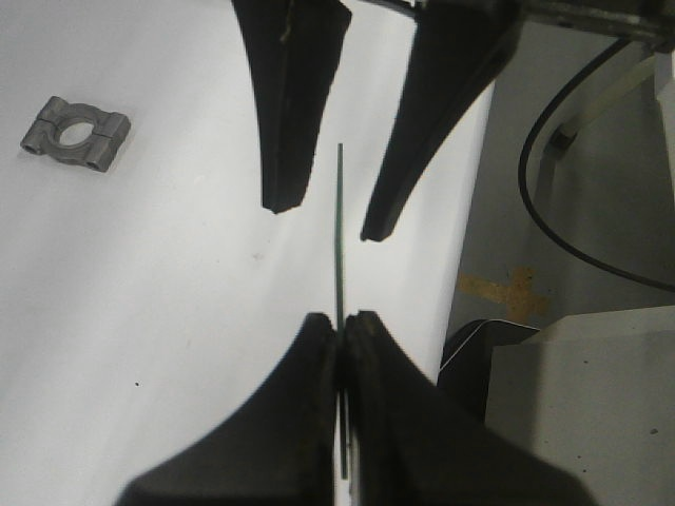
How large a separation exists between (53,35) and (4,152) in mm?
98

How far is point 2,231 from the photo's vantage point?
0.298 metres

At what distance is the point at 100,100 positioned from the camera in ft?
1.118

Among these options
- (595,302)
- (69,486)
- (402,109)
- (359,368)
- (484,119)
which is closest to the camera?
(359,368)

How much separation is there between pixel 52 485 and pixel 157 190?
16.1cm

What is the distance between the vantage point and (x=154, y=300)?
28.3 centimetres

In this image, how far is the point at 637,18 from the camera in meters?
0.131

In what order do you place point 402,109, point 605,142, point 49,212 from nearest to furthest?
point 402,109 → point 49,212 → point 605,142

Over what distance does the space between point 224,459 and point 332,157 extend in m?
0.275

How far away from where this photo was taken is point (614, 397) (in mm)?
547

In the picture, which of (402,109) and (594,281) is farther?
(594,281)

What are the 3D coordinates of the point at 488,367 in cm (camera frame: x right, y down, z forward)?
(24.9, 22.8, 86.1)

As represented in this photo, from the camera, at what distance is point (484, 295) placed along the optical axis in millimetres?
1066

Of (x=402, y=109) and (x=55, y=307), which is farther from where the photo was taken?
(x=55, y=307)

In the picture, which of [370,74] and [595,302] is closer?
[370,74]

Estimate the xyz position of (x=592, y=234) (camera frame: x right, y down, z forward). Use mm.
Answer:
(554, 11, 1138)

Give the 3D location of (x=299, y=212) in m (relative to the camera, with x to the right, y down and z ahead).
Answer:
(-0.024, -0.010, 0.309)

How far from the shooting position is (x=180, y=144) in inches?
12.90

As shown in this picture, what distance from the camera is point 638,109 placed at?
1296mm

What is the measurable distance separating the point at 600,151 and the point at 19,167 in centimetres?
123.8

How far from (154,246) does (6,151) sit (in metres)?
0.117

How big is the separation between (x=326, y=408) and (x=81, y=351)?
0.752 feet

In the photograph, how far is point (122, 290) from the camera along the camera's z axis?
28.5cm
